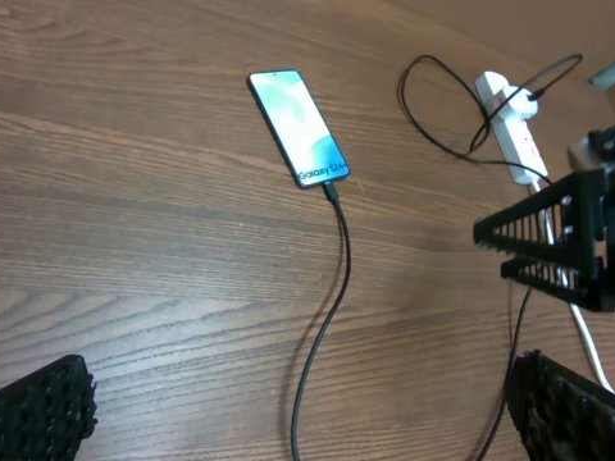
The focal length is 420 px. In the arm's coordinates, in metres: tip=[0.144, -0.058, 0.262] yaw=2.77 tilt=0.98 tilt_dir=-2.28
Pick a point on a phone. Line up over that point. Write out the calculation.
Phone: pixel (304, 136)
Where the gripper would land: (131, 411)
Error right in the image ≈ 0.144 m
Error up in the image ≈ 0.303 m
Image right, in the arm's axes = (cos(yaw), sin(yaw)) = (cos(2.77), sin(2.77)) = (-0.932, 0.363)
Image up, in the arm's axes = (-sin(yaw), cos(yaw)) = (-0.363, -0.932)
Move = error right · image right + error up · image up = 0.144 · (-0.932, 0.363) + 0.303 · (-0.363, -0.932) = (-0.244, -0.230) m
Goal = tip + move = (0.144, -0.058) + (-0.244, -0.230) = (-0.100, -0.288) m
Distance to move = √((-0.244)² + (-0.230)²) = 0.335 m
Lined up already (within 0.02 m)? 0.335 ≥ 0.02, so no
